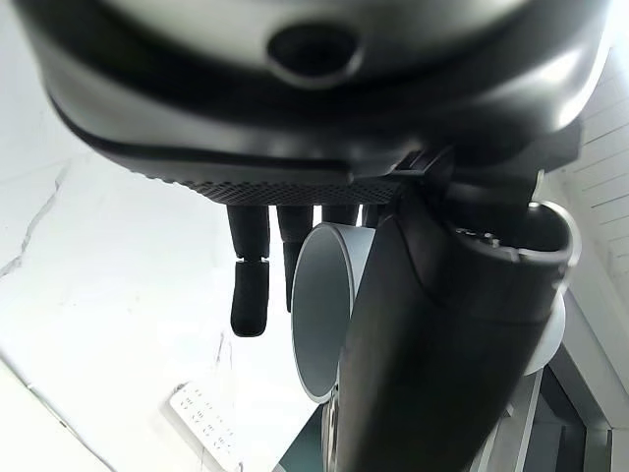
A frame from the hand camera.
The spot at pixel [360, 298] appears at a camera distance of 7.6 centimetres.
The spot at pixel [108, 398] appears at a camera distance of 58.8 centimetres.
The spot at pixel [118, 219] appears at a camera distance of 69.2 centimetres.
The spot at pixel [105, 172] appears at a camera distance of 70.5 centimetres.
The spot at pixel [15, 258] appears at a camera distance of 57.4 centimetres.
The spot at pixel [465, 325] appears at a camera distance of 5.4 centimetres.
